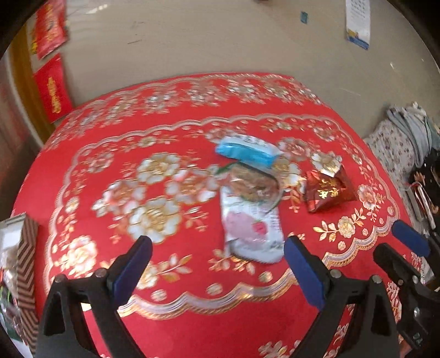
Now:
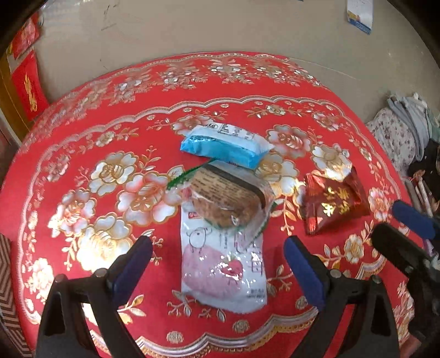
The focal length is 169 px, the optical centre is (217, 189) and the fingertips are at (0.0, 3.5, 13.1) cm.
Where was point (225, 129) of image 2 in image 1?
[248, 138]
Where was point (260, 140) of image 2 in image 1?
[273, 147]
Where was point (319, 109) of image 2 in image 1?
[319, 124]
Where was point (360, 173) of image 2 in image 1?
[351, 172]
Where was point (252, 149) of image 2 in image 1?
[268, 153]
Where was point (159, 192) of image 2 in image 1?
[202, 182]
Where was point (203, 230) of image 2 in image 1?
[239, 204]
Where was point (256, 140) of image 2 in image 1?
[271, 147]
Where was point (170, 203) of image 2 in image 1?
[211, 189]
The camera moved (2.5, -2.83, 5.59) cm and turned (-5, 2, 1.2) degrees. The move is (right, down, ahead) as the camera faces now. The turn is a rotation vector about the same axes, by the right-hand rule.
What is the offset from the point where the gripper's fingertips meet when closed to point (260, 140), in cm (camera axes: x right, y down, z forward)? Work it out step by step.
Same point in image 1: (273, 147)
Lens distortion: small
Without the rotation = (273, 147) rotated by (5, -2, -1.2) degrees = (267, 130)
Disparity in y = 130 - 140 = -10 px
Pixels from centre = 130 - 189 = -59 px
Depth = (focal length · move down - pixels from centre · move ahead) / disparity = (169 · (-2.83) - (-59) · 5.59) / (-10) = (-478.27 - (-329.81)) / (-10) = -148.46 / (-10) = 14.8 cm
Right of the camera ≈ 4.0 cm
Down from the camera ≈ -4.5 cm
From the fingertips = (right, down, depth) - fingertips = (4.0, -4.5, 14.8) - (0.0, 3.5, 13.1) = (4.0, -8.0, 1.7) cm
Between the fingers? no
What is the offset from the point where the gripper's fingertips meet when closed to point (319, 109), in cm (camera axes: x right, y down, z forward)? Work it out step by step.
Same point in image 1: (319, 124)
Lens distortion: too large to triangulate
Depth by eye ≈ 22.5 cm
Right of the camera ≈ 17.4 cm
Down from the camera ≈ -13.5 cm
From the fingertips = (right, down, depth) - fingertips = (17.4, -13.5, 22.5) - (0.0, 3.5, 13.1) = (17.4, -17.0, 9.4) cm
Between the fingers? no
